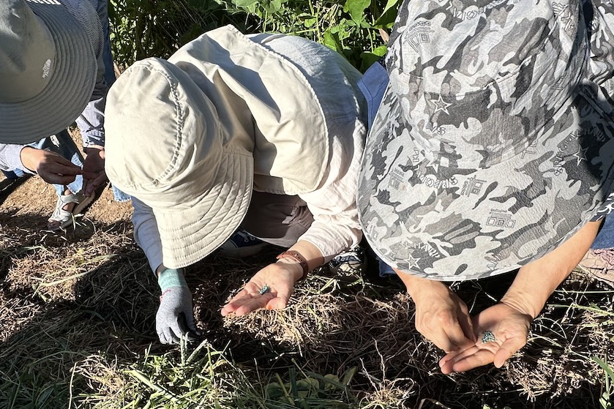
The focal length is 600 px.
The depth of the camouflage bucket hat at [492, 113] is 20.0 in.
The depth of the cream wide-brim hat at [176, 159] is 28.7 in.
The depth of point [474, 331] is 31.6 in.
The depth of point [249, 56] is 34.1 in.
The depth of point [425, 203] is 22.8 in.
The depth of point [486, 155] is 21.2 in.
